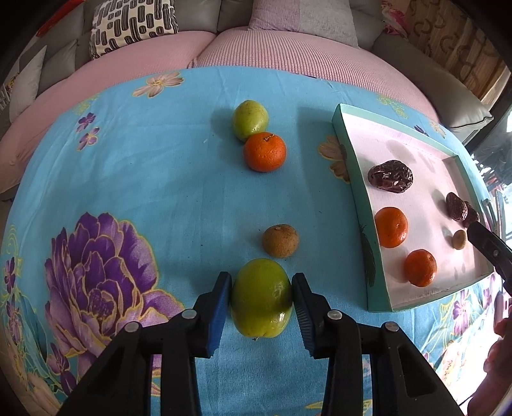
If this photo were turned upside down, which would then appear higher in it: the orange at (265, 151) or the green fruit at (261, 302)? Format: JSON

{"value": "the green fruit"}

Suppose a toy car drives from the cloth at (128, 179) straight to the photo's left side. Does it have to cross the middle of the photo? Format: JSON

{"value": "no"}

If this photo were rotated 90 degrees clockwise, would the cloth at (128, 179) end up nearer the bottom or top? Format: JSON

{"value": "top"}

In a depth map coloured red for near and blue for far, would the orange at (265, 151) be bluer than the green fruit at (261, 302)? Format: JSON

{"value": "yes"}

